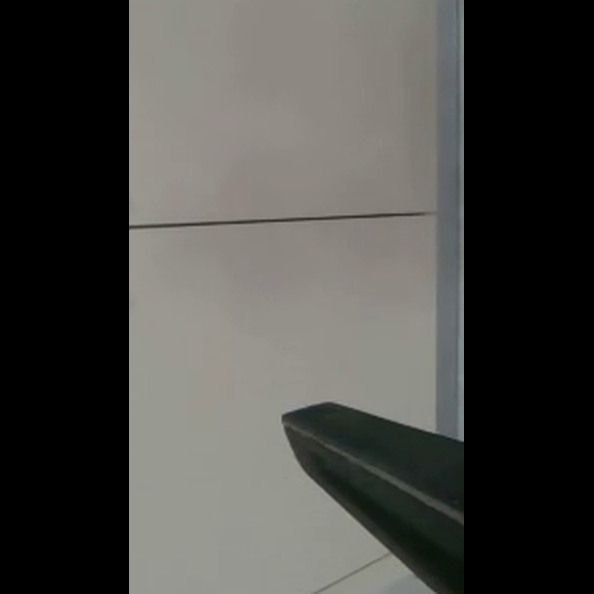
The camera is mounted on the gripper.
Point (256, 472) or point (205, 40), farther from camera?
Point (256, 472), I'd say.
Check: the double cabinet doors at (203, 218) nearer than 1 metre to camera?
yes
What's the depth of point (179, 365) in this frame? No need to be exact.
Maybe 0.58 metres.
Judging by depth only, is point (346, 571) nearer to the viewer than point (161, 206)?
no
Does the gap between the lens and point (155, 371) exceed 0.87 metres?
no
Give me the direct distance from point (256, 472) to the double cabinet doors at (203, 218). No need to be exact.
Just about 0.25 metres.
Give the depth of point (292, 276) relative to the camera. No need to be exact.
Close to 0.65 metres.
